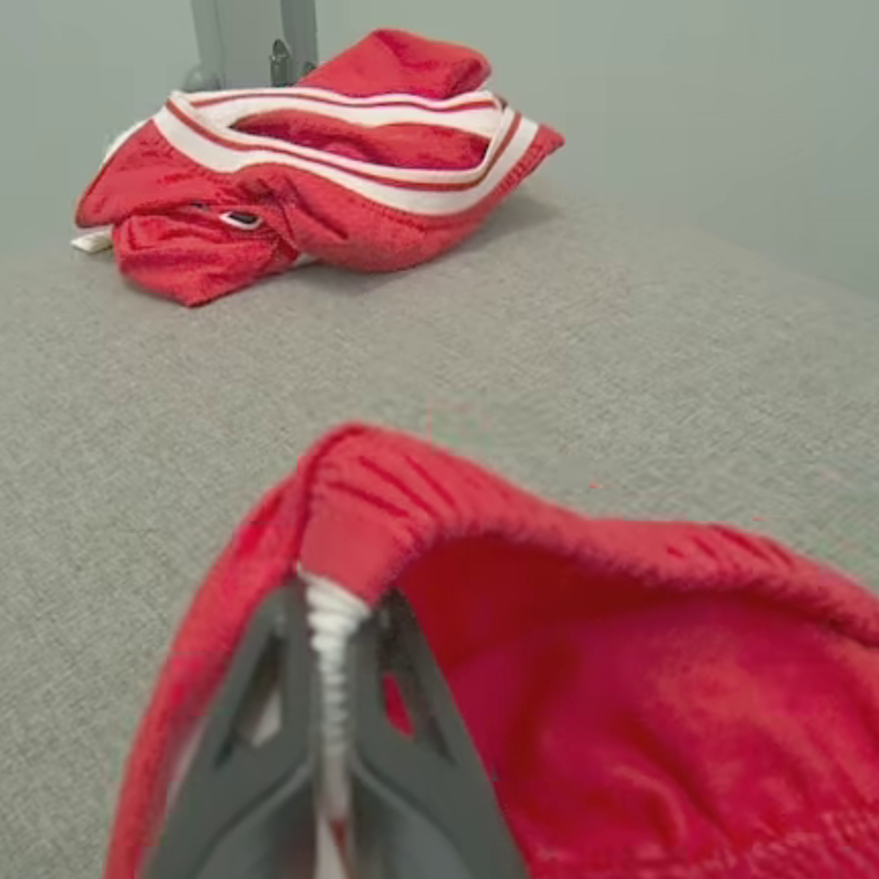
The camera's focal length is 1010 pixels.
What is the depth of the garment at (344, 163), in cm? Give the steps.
Real size ≈ 17.6 cm
Opposite edges: (111, 237), (513, 110)
Apparent size = √((513 − 111)² + (237 − 110)²) = 422 px
Depth = focal length × real size / apparent size = 1010 × 17.6 / 422 = 42.1 cm
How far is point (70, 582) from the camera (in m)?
0.28
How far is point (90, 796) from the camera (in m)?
0.23
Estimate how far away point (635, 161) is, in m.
0.78
